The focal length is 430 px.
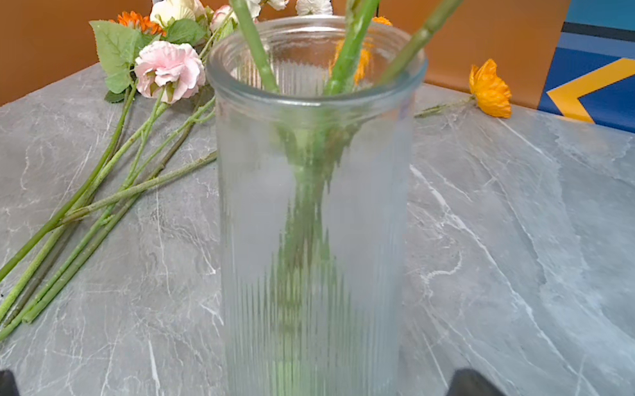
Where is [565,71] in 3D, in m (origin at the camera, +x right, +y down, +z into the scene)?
(0.260, -0.132, 0.516)

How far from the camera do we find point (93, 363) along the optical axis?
27.0 cm

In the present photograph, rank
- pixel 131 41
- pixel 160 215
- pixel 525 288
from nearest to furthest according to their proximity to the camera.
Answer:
pixel 525 288 < pixel 160 215 < pixel 131 41

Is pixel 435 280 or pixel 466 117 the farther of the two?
pixel 466 117

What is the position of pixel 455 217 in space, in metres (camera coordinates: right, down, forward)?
(0.106, 0.012, 0.383)

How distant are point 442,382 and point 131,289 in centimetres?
21.3

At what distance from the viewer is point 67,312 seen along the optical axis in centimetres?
29.5

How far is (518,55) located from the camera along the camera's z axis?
0.53 m

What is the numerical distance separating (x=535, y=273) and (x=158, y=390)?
26.4 centimetres

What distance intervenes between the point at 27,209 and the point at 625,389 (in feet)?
1.49

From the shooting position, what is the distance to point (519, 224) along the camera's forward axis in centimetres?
37.9

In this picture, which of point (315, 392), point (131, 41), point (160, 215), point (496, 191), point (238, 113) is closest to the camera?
point (238, 113)

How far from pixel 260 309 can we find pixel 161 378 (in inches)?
5.60

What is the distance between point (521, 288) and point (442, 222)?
6.9cm

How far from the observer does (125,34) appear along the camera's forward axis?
538 millimetres

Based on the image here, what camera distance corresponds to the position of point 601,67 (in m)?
0.50

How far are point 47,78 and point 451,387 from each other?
0.73 m

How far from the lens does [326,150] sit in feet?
0.40

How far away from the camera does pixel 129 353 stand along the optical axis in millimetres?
278

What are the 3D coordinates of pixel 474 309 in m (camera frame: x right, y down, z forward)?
(0.098, 0.066, 0.319)

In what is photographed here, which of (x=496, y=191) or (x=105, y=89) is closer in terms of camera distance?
(x=496, y=191)

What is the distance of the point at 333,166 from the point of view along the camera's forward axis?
0.12 metres

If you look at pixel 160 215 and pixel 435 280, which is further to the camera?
pixel 160 215
